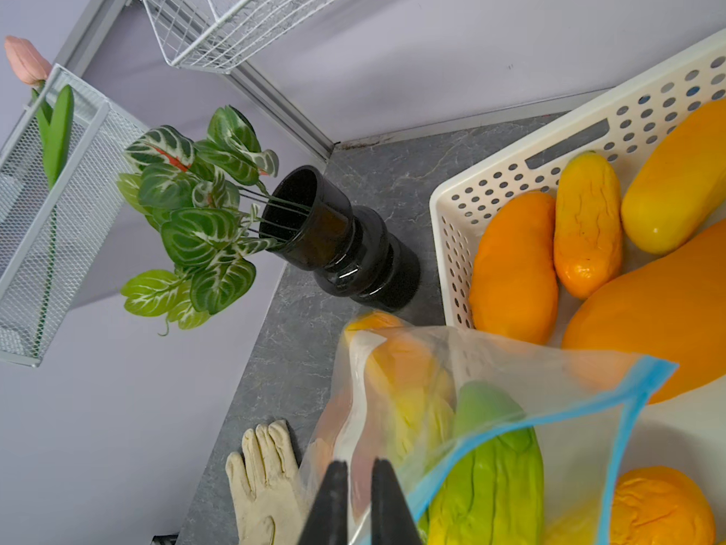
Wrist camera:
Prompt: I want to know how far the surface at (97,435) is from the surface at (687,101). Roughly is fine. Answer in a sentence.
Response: The surface at (97,435) and the surface at (687,101) sit about 0.77 m from each other.

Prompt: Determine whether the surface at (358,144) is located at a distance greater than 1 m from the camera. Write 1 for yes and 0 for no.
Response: 0

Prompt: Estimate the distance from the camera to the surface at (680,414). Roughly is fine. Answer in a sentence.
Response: The distance from the camera to the surface at (680,414) is 0.26 m.

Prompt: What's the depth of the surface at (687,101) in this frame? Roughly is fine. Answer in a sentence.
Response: The distance between the camera and the surface at (687,101) comes out to 0.29 m.

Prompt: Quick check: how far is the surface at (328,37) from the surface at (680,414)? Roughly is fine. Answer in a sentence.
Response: Measured in 3D, the distance from the surface at (328,37) to the surface at (680,414) is 0.52 m.

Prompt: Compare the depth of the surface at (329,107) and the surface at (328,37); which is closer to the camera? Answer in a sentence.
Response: Weighing the surface at (329,107) against the surface at (328,37) for camera distance, the nearer is the surface at (328,37).

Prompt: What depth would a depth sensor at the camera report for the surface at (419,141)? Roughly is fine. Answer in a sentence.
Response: The camera sees the surface at (419,141) at a depth of 0.54 m.

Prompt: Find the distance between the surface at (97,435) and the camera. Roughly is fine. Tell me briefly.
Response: The depth of the surface at (97,435) is 0.53 m.

